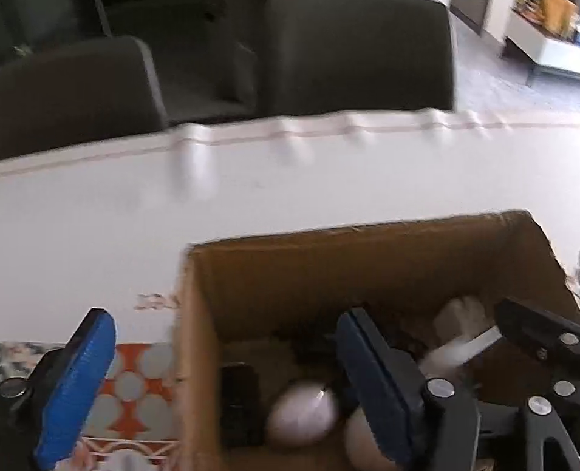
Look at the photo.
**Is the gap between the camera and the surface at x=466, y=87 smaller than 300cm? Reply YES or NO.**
YES

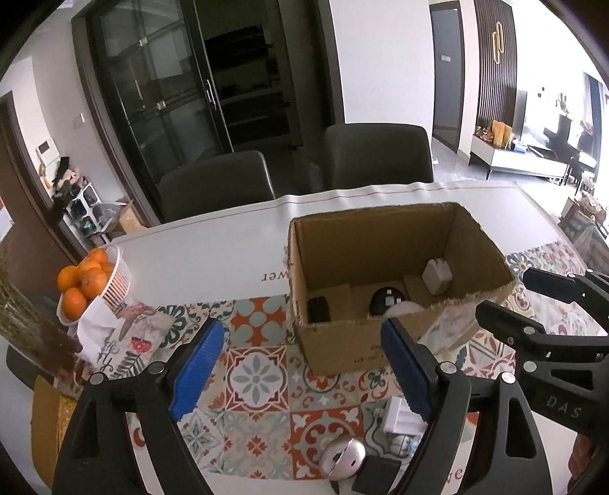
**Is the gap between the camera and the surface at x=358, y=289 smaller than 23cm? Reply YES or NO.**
NO

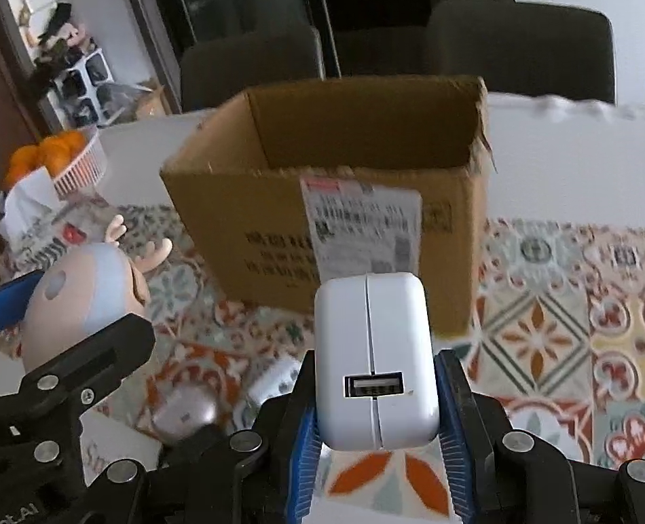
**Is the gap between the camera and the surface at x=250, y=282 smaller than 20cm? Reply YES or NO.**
NO

